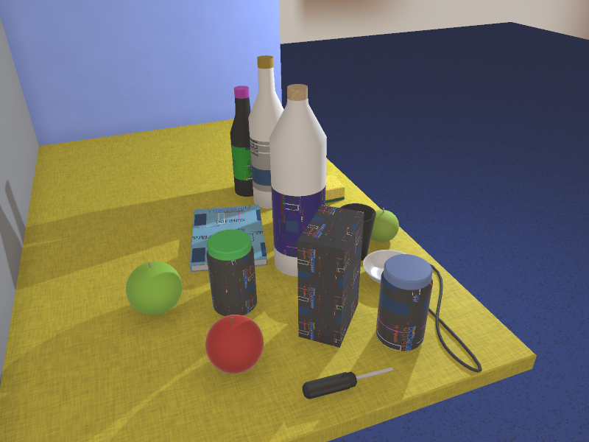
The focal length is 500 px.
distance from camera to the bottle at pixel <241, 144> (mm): 1028
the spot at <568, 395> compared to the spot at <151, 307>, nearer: spot at <151, 307>
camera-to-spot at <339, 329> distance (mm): 687
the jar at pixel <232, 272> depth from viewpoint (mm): 710
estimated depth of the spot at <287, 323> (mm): 749
